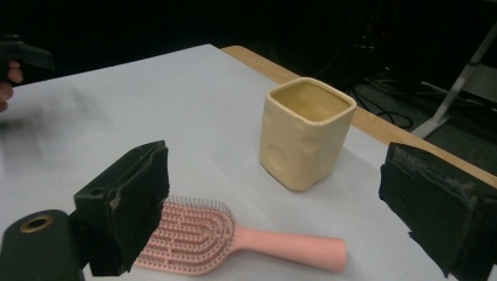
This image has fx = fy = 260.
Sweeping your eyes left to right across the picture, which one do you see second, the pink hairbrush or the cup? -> The cup.
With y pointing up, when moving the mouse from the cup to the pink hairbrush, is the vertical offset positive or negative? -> Negative.
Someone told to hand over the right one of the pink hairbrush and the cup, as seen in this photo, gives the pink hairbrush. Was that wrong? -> Yes.
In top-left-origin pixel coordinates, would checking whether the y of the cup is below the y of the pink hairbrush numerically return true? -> Yes.
